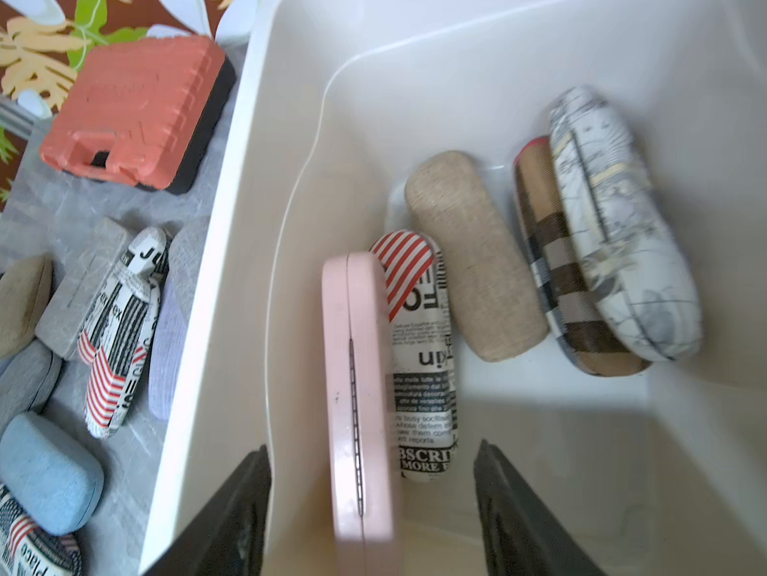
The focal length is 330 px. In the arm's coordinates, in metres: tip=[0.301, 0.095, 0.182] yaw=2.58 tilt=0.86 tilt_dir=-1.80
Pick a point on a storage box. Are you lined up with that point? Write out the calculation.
Storage box: pixel (677, 465)
Going straight down, the gripper lands at: (434, 435)
Offset right in the picture: about 0.129 m
Offset up in the picture: about -0.011 m
Picture right, in the arm's axes = (cos(yaw), sin(yaw)) = (cos(2.58), sin(2.58)) = (-0.846, 0.533)
Picture up, in the arm's axes = (-sin(yaw), cos(yaw)) = (-0.533, -0.846)
Move = offset right * picture right + offset up * picture up = 0.129 * (-0.846, 0.533) + (-0.011) * (-0.533, -0.846) = (-0.103, 0.078) m
New position = tip + move = (0.301, 0.095) + (-0.103, 0.078) = (0.198, 0.173) m
Distance to move = sqrt((-0.103)^2 + 0.078^2) = 0.129 m
Lined up (within 0.02 m)? 0.129 >= 0.02, so no
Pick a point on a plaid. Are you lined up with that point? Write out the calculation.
Plaid: pixel (589, 343)
Going straight down, the gripper lands at: (434, 435)
Offset right in the picture: about 0.092 m
Offset up in the picture: about 0.049 m
Picture right, in the arm's axes = (cos(yaw), sin(yaw)) = (cos(2.58), sin(2.58)) = (-0.846, 0.533)
Picture up, in the arm's axes = (-sin(yaw), cos(yaw)) = (-0.533, -0.846)
Move = offset right * picture right + offset up * picture up = 0.092 * (-0.846, 0.533) + 0.049 * (-0.533, -0.846) = (-0.104, 0.008) m
New position = tip + move = (0.301, 0.095) + (-0.104, 0.008) = (0.197, 0.103) m
Distance to move = sqrt((-0.104)^2 + 0.008^2) = 0.104 m
Lined up (within 0.02 m)? 0.104 >= 0.02, so no
